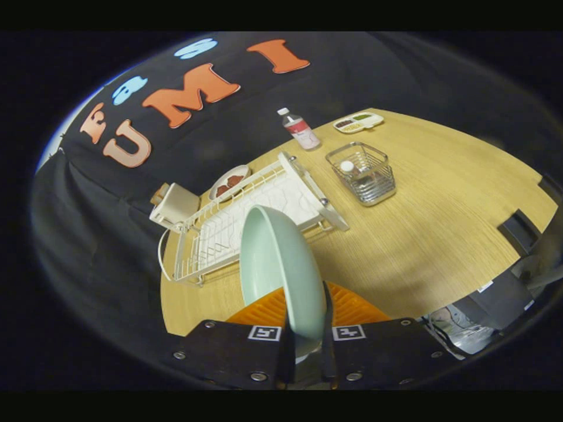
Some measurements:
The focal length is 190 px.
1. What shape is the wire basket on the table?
The wire basket is roughly rectangular, with an open top.
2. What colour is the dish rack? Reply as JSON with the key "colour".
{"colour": "white"}
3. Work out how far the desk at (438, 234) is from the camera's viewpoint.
210 millimetres
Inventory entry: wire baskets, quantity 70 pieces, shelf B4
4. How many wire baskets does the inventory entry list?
The entry lists 70 pieces.
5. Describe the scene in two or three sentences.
A gripper holds a dish above a wooden table, seen through a wide-angle lens. On the table are a rack, a wire basket, a bottle and a few other items. Behind it hangs a dark cloth with large colourful letters on it.
